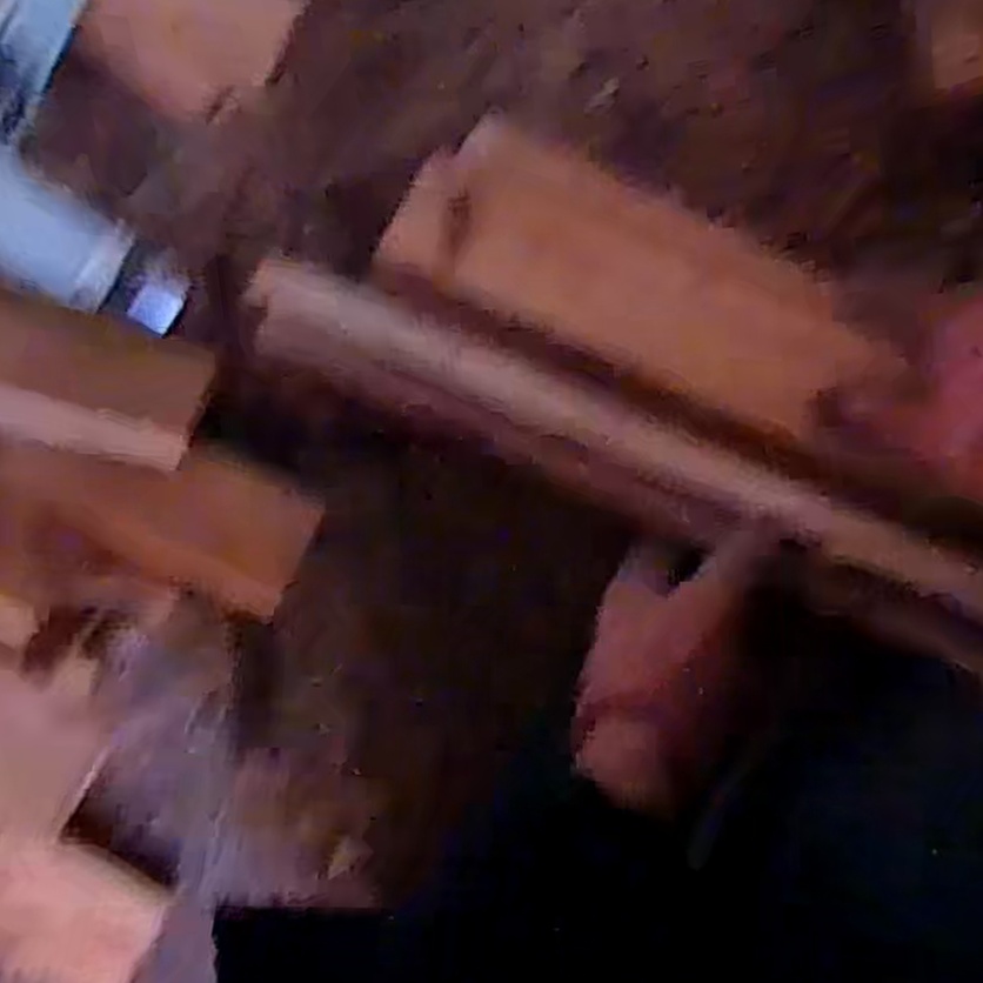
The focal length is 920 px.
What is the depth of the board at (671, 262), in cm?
50.0
